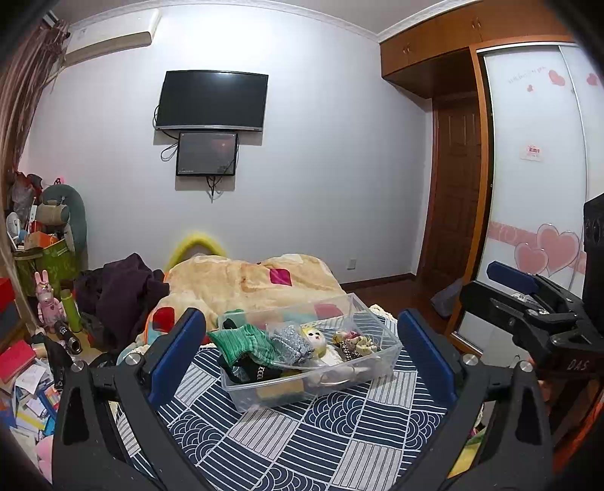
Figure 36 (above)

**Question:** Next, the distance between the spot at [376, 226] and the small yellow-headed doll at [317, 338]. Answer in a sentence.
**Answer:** The straight-line distance between the spot at [376, 226] and the small yellow-headed doll at [317, 338] is 1.88 m.

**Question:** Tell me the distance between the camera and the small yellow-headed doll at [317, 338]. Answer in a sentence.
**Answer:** Along the camera's viewing axis, the small yellow-headed doll at [317, 338] is 0.33 m out.

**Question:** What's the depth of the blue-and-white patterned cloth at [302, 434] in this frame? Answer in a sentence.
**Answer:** In this image, the depth of the blue-and-white patterned cloth at [302, 434] is roughly 0.23 m.

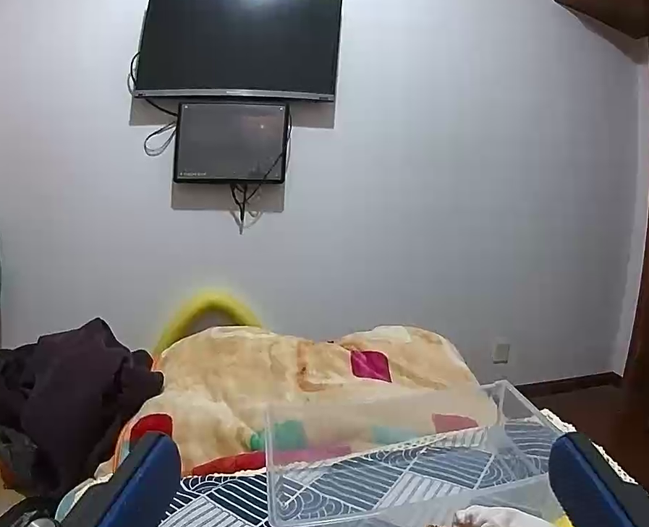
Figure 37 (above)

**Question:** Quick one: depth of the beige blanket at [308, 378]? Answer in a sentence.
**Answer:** The depth of the beige blanket at [308, 378] is 0.84 m.

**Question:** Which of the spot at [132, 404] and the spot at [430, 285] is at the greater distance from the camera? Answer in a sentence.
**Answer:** Measured from the camera, the farther of the spot at [132, 404] and the spot at [430, 285] is the spot at [430, 285].

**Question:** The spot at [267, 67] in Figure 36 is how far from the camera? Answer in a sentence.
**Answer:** The depth of the spot at [267, 67] in Figure 36 is 1.34 m.

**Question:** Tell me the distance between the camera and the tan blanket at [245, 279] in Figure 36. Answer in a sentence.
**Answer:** The distance between the lens and the tan blanket at [245, 279] in Figure 36 is 0.83 m.

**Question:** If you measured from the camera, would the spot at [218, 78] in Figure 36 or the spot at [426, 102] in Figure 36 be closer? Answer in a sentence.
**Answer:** Of the spot at [218, 78] in Figure 36 and the spot at [426, 102] in Figure 36, nearest the camera position is the spot at [218, 78] in Figure 36.

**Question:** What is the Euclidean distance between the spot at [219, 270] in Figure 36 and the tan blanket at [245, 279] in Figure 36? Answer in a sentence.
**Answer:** Measured point to point, the spot at [219, 270] in Figure 36 and the tan blanket at [245, 279] in Figure 36 are 0.11 m apart.

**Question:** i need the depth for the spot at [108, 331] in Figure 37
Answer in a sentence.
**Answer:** From the lens, the spot at [108, 331] in Figure 37 is about 0.87 m away.

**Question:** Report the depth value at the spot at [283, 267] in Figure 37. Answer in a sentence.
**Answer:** The picture puts the spot at [283, 267] in Figure 37 at a depth of 1.68 m.

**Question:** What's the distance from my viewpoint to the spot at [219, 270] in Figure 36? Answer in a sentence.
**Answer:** Judging by eye, the spot at [219, 270] in Figure 36 is 0.84 m from the camera.

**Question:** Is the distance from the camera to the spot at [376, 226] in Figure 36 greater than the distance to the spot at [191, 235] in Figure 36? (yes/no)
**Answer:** yes

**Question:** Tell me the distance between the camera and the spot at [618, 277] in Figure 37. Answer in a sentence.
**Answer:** The distance between the lens and the spot at [618, 277] in Figure 37 is 2.04 m.

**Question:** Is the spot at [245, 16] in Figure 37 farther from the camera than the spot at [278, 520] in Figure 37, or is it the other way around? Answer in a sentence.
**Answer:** Comparing the spot at [245, 16] in Figure 37 with the spot at [278, 520] in Figure 37, the object at greater depth is the spot at [245, 16] in Figure 37.

